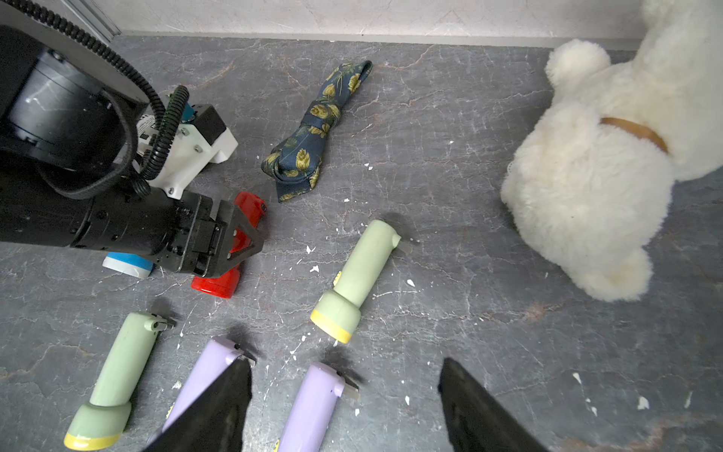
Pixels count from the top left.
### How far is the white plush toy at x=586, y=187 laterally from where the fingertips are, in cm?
17.1 right

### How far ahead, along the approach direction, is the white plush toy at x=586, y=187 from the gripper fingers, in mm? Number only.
114

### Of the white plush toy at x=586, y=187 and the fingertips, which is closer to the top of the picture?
the white plush toy at x=586, y=187

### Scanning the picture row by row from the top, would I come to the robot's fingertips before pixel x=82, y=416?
yes

